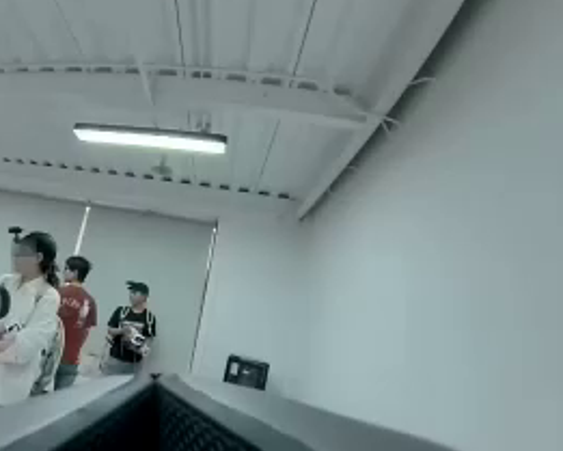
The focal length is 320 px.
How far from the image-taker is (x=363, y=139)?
2287 millimetres

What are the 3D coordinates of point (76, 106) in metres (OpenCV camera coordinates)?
(-1.630, -1.011, 2.200)

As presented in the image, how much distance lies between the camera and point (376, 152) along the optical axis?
241.3cm

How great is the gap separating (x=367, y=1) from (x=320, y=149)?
1459 millimetres

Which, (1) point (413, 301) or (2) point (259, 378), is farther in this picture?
(2) point (259, 378)

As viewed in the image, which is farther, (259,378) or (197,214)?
(197,214)

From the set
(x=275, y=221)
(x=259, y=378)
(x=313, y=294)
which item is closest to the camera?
(x=259, y=378)

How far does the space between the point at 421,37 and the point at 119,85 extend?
180.4 centimetres

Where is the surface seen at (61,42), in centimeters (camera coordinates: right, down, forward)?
(-132.5, -121.7, 156.9)

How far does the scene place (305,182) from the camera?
11.348ft

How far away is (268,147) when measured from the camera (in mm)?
2865

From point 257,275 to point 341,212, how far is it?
4.188 ft

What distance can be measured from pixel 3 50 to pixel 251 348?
3.592 metres

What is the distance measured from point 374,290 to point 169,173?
1886mm

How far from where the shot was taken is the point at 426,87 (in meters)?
1.759

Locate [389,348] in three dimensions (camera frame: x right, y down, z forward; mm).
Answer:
(608, 655, 1798)

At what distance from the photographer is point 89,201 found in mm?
3561

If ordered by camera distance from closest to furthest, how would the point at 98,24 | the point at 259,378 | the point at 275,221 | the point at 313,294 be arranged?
the point at 98,24 < the point at 259,378 < the point at 313,294 < the point at 275,221

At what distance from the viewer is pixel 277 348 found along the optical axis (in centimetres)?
347.3

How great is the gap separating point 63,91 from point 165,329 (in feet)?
8.774

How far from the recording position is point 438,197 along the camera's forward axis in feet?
5.263

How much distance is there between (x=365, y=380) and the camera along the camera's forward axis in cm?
195.1

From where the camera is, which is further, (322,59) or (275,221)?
(275,221)
